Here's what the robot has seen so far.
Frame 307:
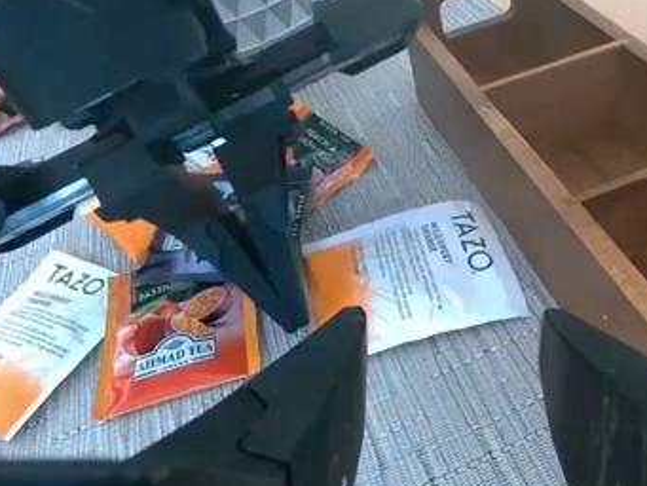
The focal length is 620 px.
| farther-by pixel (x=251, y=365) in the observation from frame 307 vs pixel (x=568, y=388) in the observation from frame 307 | 0.143 metres |
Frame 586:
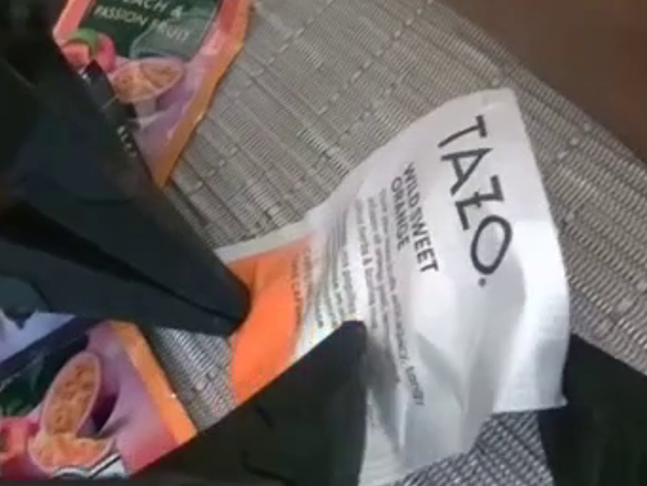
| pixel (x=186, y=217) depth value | 0.160 metres |
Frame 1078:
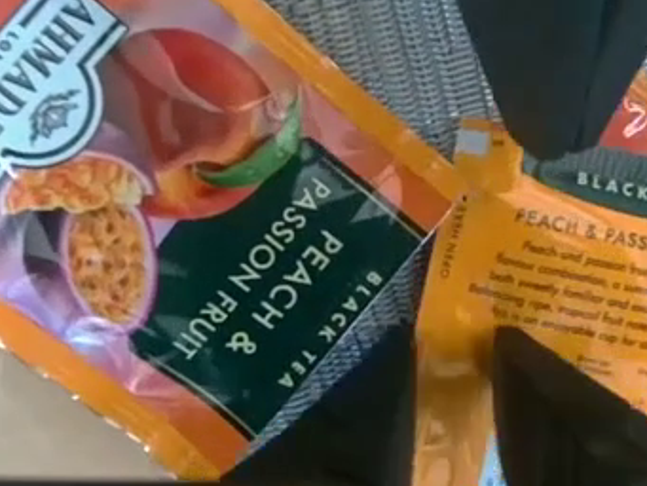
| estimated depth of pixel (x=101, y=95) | 0.095 metres |
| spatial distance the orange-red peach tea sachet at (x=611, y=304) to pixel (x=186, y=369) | 0.071 metres |
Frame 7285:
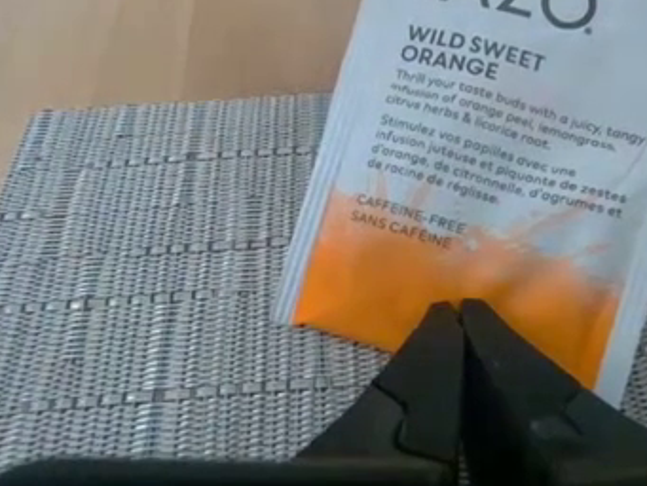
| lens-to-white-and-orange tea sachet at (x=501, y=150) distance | 0.099 metres |
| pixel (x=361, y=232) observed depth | 0.104 metres |
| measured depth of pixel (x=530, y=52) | 0.099 metres |
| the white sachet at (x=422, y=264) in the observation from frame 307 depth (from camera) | 0.247 metres |
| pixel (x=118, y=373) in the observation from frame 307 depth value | 0.249 metres |
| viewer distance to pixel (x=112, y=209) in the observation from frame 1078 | 0.098 metres |
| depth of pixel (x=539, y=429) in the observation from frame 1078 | 0.082 metres |
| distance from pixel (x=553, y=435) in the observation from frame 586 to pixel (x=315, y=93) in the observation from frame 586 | 0.099 metres |
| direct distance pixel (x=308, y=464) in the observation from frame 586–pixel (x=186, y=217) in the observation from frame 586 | 0.107 metres |
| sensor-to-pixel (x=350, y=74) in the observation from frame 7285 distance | 0.107 metres |
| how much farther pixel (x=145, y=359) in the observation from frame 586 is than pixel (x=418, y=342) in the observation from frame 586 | 0.039 metres |
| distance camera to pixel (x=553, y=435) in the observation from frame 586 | 0.098 metres |
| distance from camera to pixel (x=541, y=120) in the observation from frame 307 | 0.233 metres |
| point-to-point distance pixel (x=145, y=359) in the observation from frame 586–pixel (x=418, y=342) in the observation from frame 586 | 0.071 metres |
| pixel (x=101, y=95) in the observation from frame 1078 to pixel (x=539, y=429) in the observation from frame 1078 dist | 0.079 metres |
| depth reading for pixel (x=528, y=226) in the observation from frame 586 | 0.101 metres |
